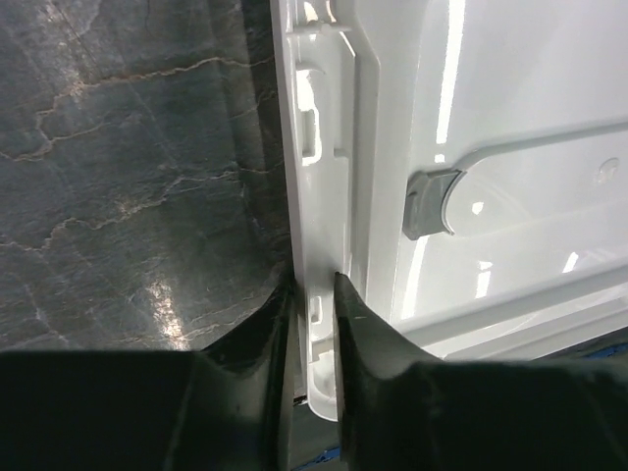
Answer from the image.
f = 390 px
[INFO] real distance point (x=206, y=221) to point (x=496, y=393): 10.7 centimeters
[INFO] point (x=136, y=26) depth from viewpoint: 9.1 centimeters
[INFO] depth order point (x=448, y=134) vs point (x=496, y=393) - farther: Point (x=448, y=134)
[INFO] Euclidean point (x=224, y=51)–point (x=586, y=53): 12.5 centimeters
